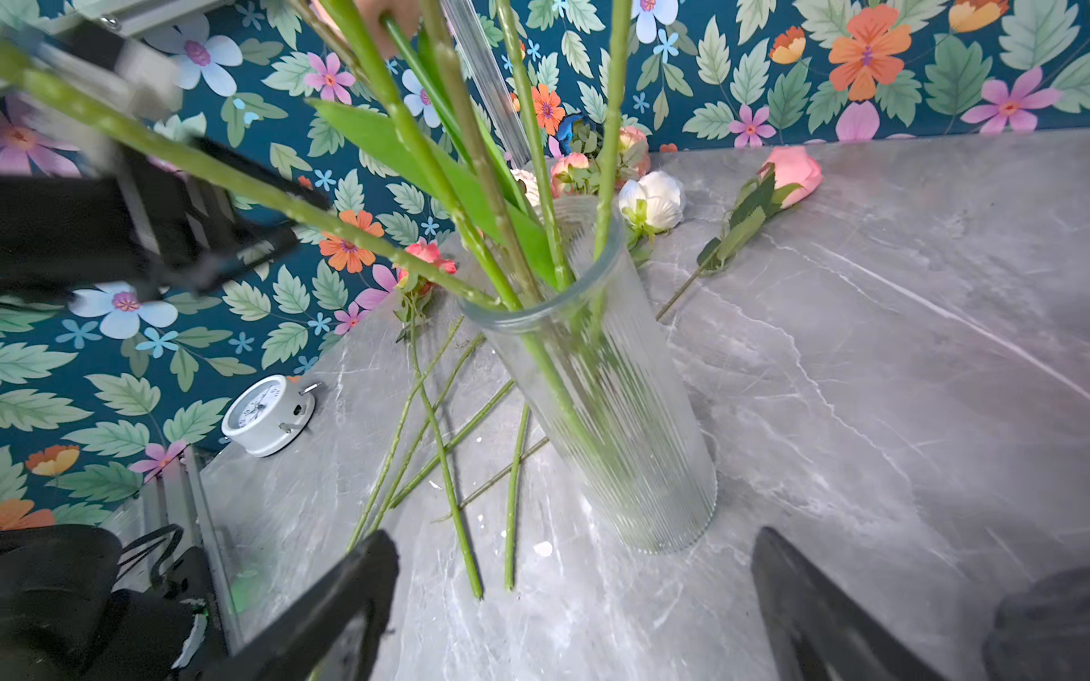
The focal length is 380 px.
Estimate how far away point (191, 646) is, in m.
0.311
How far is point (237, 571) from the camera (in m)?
0.366
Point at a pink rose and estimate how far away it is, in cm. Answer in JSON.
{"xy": [791, 171], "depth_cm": 37.2}
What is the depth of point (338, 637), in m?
0.080
